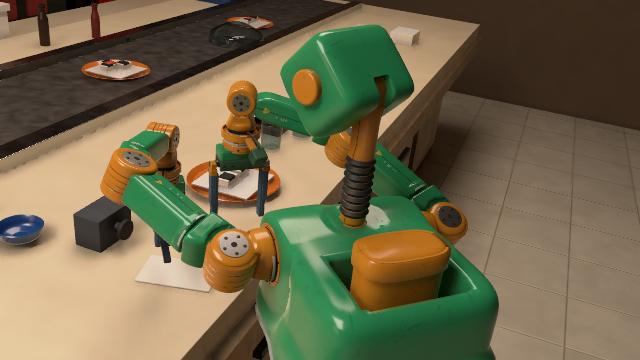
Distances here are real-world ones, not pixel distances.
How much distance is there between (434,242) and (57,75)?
200.1 cm

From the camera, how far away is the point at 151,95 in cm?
219.5

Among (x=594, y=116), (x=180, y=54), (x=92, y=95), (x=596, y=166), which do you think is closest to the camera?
(x=92, y=95)

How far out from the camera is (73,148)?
1823 millimetres

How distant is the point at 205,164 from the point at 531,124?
4.027 metres

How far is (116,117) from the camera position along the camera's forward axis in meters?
2.040

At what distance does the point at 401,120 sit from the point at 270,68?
684 mm

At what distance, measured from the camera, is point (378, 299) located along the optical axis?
78.0cm

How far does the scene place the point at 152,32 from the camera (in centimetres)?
305.5

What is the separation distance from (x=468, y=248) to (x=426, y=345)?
2600 mm

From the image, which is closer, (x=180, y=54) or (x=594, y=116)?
(x=180, y=54)

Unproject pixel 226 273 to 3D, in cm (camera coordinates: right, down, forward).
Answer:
(-13.0, 13.0, 85.3)

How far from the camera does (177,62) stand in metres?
2.672

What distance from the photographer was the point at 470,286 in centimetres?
80.9

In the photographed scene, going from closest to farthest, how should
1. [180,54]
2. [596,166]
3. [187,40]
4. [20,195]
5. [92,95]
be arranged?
[20,195]
[92,95]
[180,54]
[187,40]
[596,166]

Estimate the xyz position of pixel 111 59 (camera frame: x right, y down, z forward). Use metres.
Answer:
(-0.887, -0.513, 2.615)

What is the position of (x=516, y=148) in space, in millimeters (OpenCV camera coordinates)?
(1488, -238, 4652)

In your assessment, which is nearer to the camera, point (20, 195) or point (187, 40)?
point (20, 195)

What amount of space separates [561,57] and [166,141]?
4938 mm

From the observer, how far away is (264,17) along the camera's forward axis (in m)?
3.657

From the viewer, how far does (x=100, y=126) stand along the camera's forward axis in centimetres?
197.5

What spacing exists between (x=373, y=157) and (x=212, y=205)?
389mm

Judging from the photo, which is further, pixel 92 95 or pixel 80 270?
pixel 92 95
